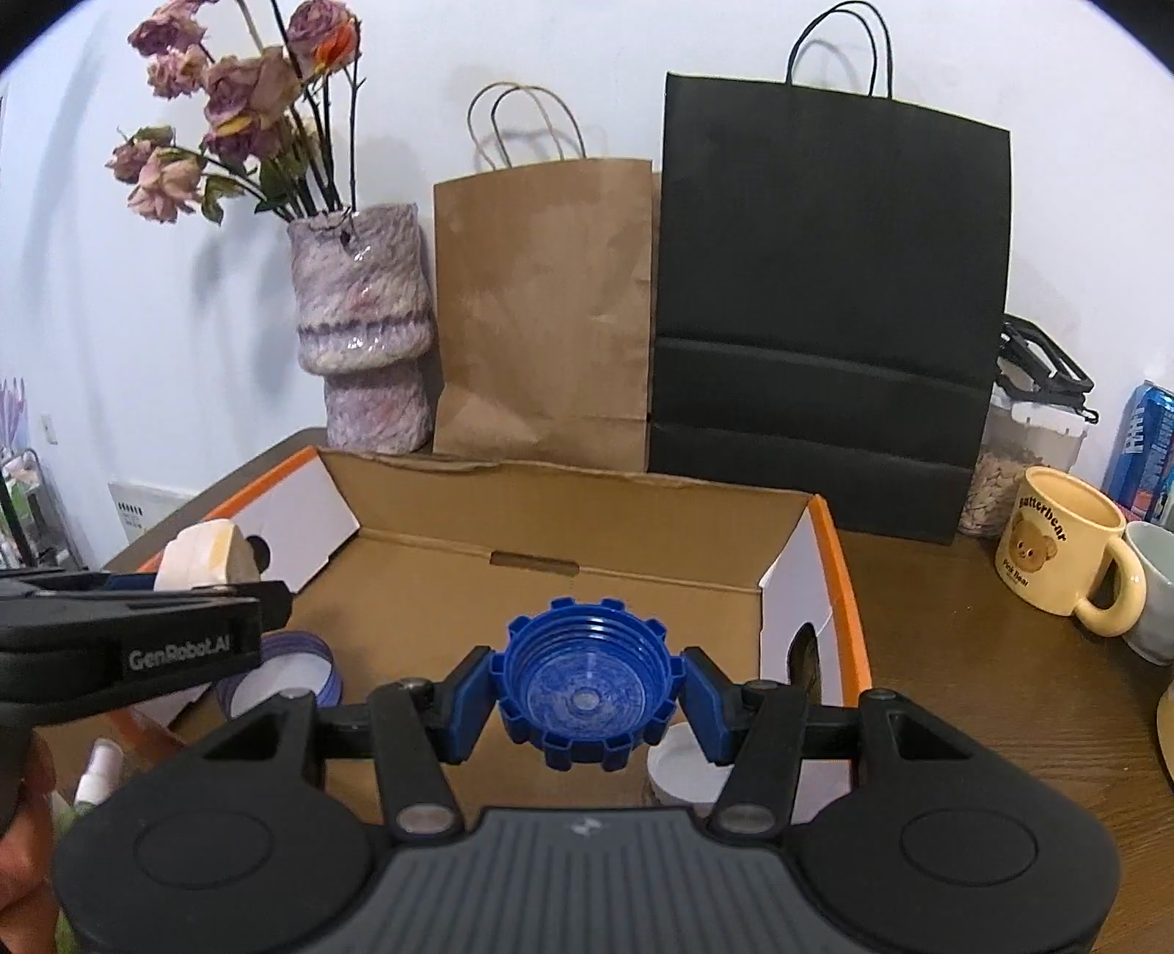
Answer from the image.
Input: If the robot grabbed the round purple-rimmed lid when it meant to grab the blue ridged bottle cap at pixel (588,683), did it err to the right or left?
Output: Left.
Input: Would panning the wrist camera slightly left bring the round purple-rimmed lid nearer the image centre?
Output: Yes.
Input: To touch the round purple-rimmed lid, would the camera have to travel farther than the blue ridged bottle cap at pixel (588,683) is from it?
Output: Yes.
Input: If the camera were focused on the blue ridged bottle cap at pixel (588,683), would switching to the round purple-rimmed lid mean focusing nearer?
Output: No.
